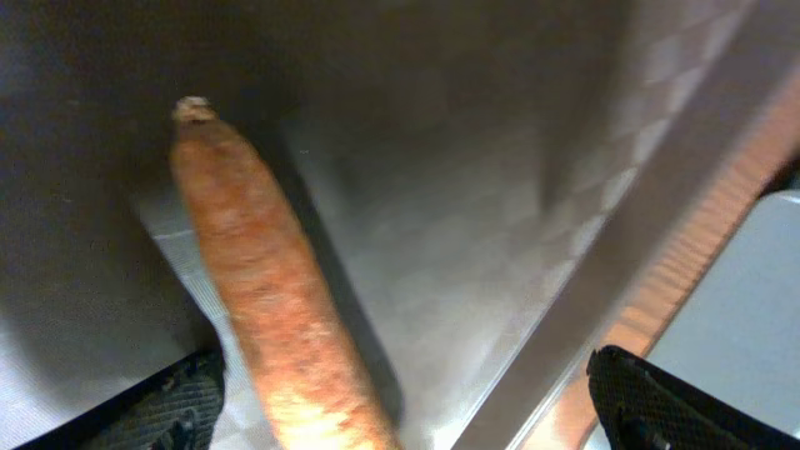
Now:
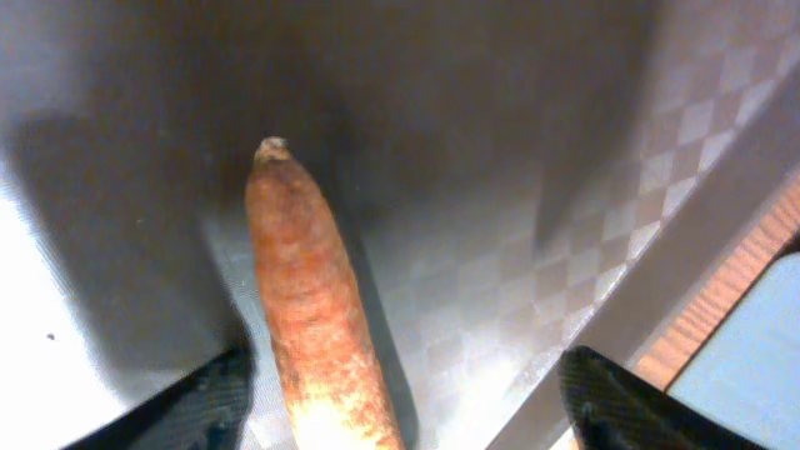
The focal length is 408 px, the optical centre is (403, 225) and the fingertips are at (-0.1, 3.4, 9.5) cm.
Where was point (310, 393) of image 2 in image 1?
[270, 365]
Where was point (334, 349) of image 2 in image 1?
[290, 318]
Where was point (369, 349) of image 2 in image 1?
[332, 317]
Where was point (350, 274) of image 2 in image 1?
[301, 239]
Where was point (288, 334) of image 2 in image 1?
[238, 306]
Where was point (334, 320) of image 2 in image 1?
[286, 288]
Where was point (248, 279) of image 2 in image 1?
[194, 256]
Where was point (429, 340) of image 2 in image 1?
[404, 306]
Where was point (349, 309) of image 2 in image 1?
[302, 276]
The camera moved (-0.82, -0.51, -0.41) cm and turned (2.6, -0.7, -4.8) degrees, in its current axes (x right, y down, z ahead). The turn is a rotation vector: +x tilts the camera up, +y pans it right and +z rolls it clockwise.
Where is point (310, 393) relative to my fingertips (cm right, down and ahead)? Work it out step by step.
Match in image 1: (270, 365)
Lens distortion: small
With the camera's turn undone = (270, 365) rotated by (-2.6, 0.7, 4.8) degrees = (261, 374)
Shift in x = 261 - 310 = -49 px
Pixels from centre = 261 - 403 = -142 px
Depth = (focal length * move right - pixels from centre * move ahead) / shift = (408 * (-0.82) - (-142) * (-0.41)) / (-49) = (-334.56 - 58.22) / (-49) = -392.78 / (-49) = 8.0 cm
Right of the camera = (x - centre x) * depth / focal length = (310 - 403) * 8.0 / 408 = -1.8 cm
Down from the camera = (y - centre y) * depth / focal length = (393 - 225) * 8.0 / 408 = 3.3 cm
From the fingertips = (right, down, depth) - fingertips = (-1.8, 3.3, 8.0) - (-0.1, 3.4, 9.5) = (-1.7, -0.1, -1.5) cm
Would closing now pinch that exact spot? yes
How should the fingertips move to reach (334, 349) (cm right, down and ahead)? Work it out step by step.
Match in image 1: (290, 318)
Lens distortion: small
With the camera's turn undone = (290, 318) rotated by (-2.6, 0.7, 4.8) degrees = (286, 328)
Shift in x = 286 - 334 = -48 px
Pixels from centre = 286 - 403 = -117 px
Depth = (focal length * move right - pixels from centre * move ahead) / shift = (408 * (-0.82) - (-117) * (-0.41)) / (-48) = (-334.56 - 47.97) / (-48) = -382.53 / (-48) = 8.0 cm
Right of the camera = (x - centre x) * depth / focal length = (334 - 403) * 8.0 / 408 = -1.4 cm
Down from the camera = (y - centre y) * depth / focal length = (349 - 225) * 8.0 / 408 = 2.4 cm
From the fingertips = (right, down, depth) - fingertips = (-1.4, 2.4, 8.0) - (-0.1, 3.4, 9.5) = (-1.3, -1.0, -1.5) cm
Would closing now pinch that exact spot? maybe
